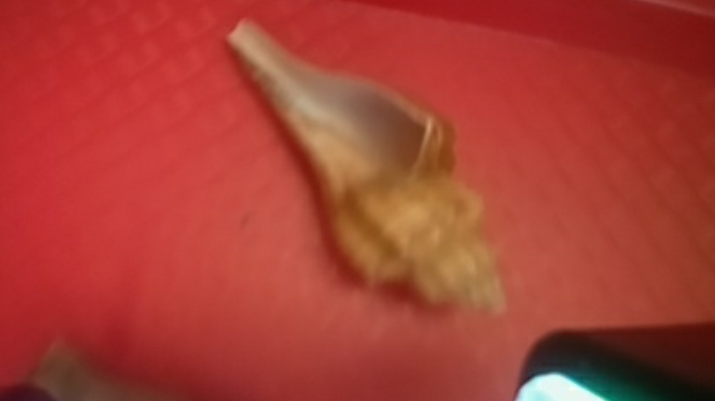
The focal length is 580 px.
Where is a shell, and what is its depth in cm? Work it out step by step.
Position in the image: (377, 174)
Opposite edges: (319, 193), (447, 125)
Apparent span = √((447 - 319)² + (193 - 125)²) = 145 px
Physical span ≈ 2.9 cm
Depth = focal length × physical span / apparent span = 580 × 2.9 / 145 = 11.6 cm
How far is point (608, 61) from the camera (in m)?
0.14
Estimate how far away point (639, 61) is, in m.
0.14
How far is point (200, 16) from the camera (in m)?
0.14
